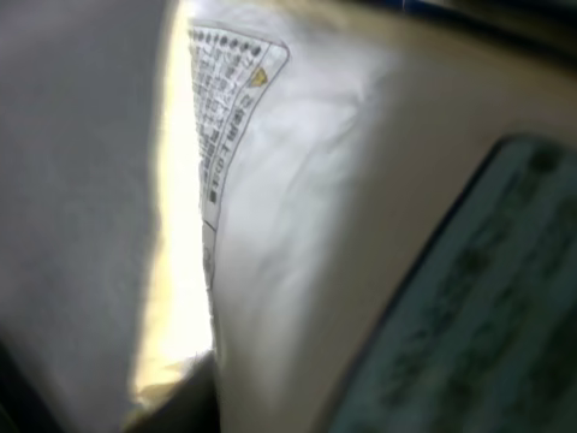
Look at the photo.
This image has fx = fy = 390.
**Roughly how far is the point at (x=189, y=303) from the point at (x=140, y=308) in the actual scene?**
Approx. 0.6 inches

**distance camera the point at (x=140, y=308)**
Approx. 4.7 inches

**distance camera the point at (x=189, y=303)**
Approx. 4.7 inches

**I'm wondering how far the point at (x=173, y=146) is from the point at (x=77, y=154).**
Approx. 1.0 inches

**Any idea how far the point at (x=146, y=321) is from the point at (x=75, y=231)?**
Approx. 1.3 inches

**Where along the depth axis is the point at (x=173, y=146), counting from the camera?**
Approx. 4.3 inches

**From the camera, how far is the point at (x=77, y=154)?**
Approx. 4.3 inches

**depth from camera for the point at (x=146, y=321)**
Approx. 4.7 inches

